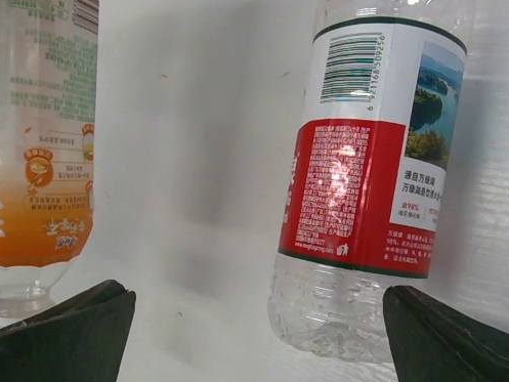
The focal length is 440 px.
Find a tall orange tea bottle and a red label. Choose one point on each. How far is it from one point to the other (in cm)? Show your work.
Tall orange tea bottle: pixel (18, 38), depth ≈ 17.5 cm
Red label: pixel (341, 232), depth ≈ 15.8 cm
Gap across the image ≈ 14.8 cm
Depth gap = 17.5 − 15.8 = 1.7 cm
Distance = √(gap across the image² + depth gap²) = √(14.8² + 1.7²) = 14.9 cm
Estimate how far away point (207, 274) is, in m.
0.279
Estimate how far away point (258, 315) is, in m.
0.254
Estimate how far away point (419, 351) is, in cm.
11.7
